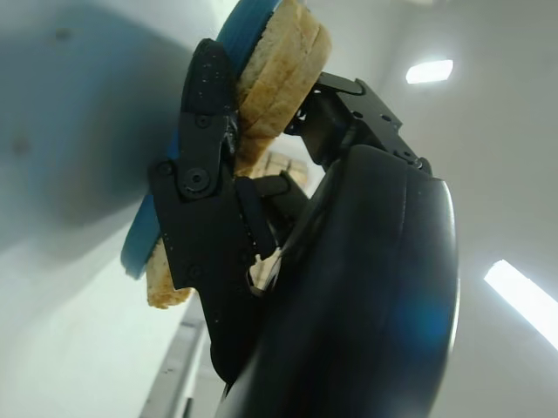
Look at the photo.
estimated depth of the spot at (183, 179) (centimetres): 7.6
the spot at (19, 81) vs the spot at (64, 124) farther: spot at (64, 124)
the spot at (221, 341) camera depth (centimetres): 6.8
distance from the spot at (185, 262) to the spot at (19, 81) (centimetres): 7.5
straight-line distance the spot at (64, 124) to the spot at (229, 295) (centimetres): 9.3
distance between the spot at (221, 341) and the spot at (183, 179) (centimetres): 4.5
camera range to the spot at (326, 326) (centimetres): 5.5
estimated depth of the spot at (185, 262) (centimetres): 7.2
